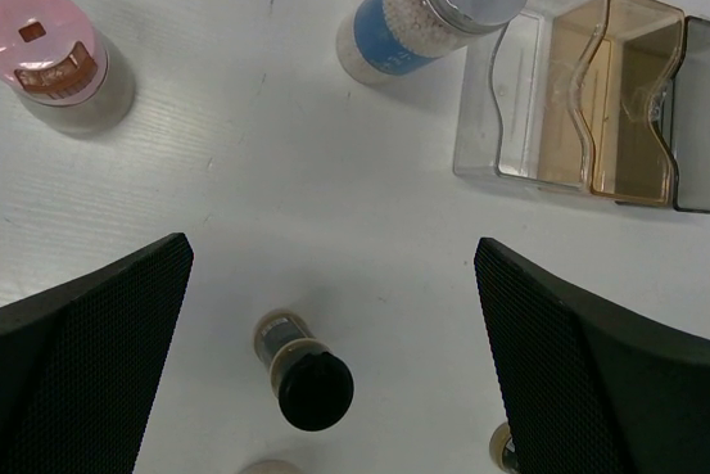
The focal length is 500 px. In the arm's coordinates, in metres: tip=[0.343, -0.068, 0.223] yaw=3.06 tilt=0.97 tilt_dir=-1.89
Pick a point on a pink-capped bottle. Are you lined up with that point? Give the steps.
Pink-capped bottle: at (39, 43)
Going straight down, the gripper lands at: (244, 223)
Gap right in the picture ≈ -0.104 m
Gap up in the picture ≈ 0.082 m
Picture right, in the arm's axes = (cos(yaw), sin(yaw)) = (cos(3.06), sin(3.06)) = (-0.997, 0.082)
Picture up, in the arm's axes = (-sin(yaw), cos(yaw)) = (-0.082, -0.997)
Move = gap right × picture right + gap up × picture up = -0.104 × (-0.997, 0.082) + 0.082 × (-0.082, -0.997) = (0.097, -0.090) m
Goal = tip + move = (0.343, -0.068) + (0.097, -0.090) = (0.440, -0.158) m
Length of the move = √(0.097² + (-0.090)²) = 0.132 m
Lined up (within 0.02 m)? 0.132 ≥ 0.02, so no
